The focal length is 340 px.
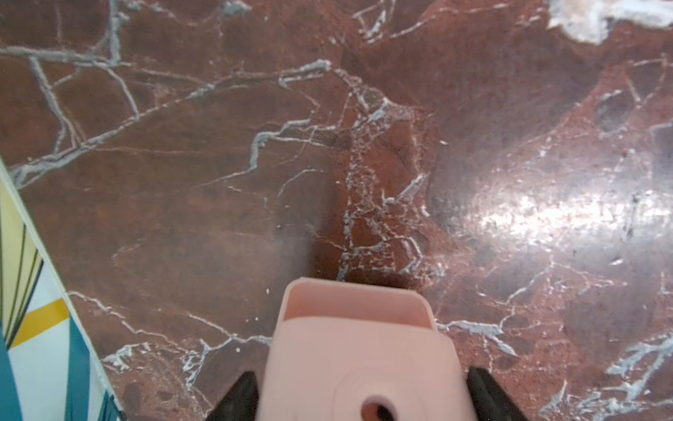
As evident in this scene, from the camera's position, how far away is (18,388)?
0.713ft

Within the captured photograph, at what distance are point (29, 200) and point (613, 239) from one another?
23.5 centimetres

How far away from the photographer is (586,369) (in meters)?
0.139

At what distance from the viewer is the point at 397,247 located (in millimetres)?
133

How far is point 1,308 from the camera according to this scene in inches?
8.28

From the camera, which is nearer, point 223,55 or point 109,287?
point 223,55

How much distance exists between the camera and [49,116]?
137mm

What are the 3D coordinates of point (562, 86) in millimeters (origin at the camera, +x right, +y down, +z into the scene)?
(73, -38, 101)

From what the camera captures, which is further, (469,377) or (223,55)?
(223,55)

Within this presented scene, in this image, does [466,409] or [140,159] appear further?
[140,159]

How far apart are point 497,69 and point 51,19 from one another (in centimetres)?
15.4

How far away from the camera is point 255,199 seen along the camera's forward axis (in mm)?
136

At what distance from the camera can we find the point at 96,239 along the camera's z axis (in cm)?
15.6

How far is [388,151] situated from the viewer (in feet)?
0.391

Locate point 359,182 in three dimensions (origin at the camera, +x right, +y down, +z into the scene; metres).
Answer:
(0.009, -0.010, 0.126)

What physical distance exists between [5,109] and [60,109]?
2.4cm

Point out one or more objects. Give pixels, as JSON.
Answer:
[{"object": "pink pencil sharpener", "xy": [349, 352]}]

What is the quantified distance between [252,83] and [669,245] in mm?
160
